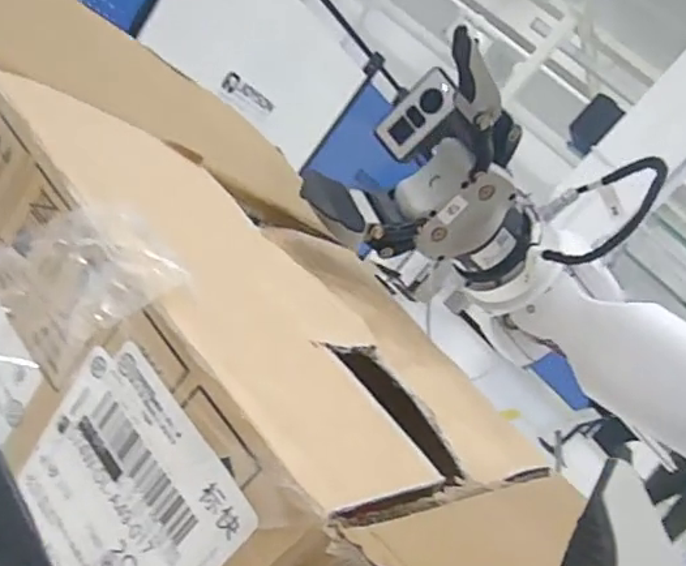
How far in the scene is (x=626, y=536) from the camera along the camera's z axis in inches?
4.01

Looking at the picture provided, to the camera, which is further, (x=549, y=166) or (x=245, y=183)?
(x=549, y=166)

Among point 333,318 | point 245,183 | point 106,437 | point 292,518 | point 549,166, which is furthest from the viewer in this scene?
point 549,166

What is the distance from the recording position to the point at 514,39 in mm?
7604

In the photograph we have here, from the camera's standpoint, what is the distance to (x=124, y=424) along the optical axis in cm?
18.6

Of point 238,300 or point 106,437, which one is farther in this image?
point 238,300

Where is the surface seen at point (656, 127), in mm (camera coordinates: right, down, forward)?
(2914, -1418, 6434)

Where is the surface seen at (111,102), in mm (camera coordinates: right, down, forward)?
(-117, -90, 333)

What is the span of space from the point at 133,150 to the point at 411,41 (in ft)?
24.83

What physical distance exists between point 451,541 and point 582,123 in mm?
7213

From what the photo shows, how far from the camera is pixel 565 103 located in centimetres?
749.3

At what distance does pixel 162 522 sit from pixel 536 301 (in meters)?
0.37

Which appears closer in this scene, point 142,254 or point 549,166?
point 142,254

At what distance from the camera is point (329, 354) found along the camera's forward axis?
246 millimetres

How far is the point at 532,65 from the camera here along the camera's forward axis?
24.369ft

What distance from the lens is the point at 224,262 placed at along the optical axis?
255 mm

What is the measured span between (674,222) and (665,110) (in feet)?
5.88

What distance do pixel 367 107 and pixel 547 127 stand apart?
4.30 meters

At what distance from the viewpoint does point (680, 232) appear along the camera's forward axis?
767.6cm

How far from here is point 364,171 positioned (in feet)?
13.91

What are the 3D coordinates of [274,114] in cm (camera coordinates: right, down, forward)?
(-34.3, -81.9, 334.0)

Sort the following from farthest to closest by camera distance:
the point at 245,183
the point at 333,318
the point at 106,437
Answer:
the point at 245,183 → the point at 333,318 → the point at 106,437

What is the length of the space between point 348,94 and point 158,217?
137.30 inches
